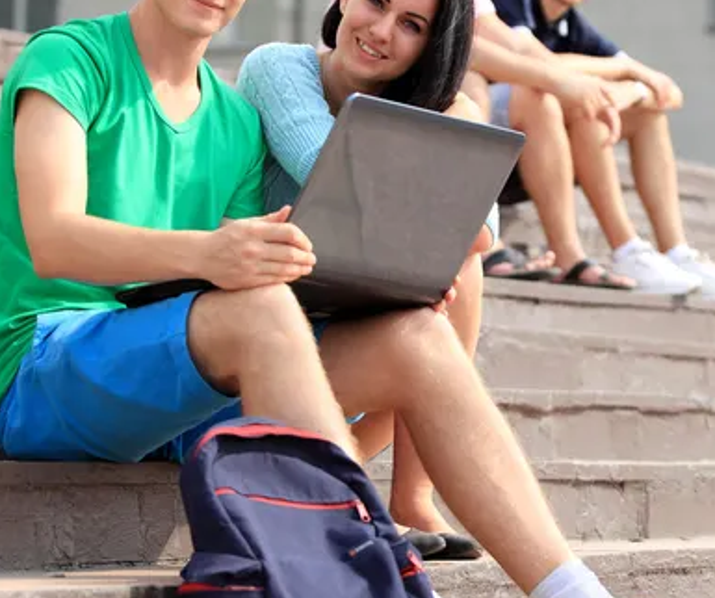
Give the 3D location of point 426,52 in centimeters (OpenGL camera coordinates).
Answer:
(12, 44, -404)

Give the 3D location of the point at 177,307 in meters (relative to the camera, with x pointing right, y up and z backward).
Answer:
(-0.28, -0.01, -3.56)

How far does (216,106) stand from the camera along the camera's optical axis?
13.2 feet

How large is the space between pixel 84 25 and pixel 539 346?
2442 millimetres

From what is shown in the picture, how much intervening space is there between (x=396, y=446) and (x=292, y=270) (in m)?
0.81

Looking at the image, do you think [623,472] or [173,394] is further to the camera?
[623,472]

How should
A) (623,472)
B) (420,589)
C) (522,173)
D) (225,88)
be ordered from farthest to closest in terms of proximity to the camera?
(522,173) > (623,472) > (225,88) > (420,589)

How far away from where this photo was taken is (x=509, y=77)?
652 centimetres

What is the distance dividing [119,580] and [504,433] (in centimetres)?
67

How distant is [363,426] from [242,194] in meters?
0.47

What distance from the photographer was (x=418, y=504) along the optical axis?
14.0 feet

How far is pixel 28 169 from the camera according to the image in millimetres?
3608

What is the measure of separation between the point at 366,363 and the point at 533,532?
15.5 inches

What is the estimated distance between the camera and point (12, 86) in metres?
3.69

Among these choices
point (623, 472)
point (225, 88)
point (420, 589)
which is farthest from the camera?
point (623, 472)

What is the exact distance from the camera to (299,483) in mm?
3393

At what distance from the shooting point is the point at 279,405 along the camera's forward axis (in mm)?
3464

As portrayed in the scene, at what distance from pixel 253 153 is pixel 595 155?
2921 mm

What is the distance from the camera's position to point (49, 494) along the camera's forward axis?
12.6 feet

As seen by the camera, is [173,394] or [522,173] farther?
[522,173]

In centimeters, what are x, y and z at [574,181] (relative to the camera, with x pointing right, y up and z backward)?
(67, 37, -696)

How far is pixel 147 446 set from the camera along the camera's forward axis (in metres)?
3.87
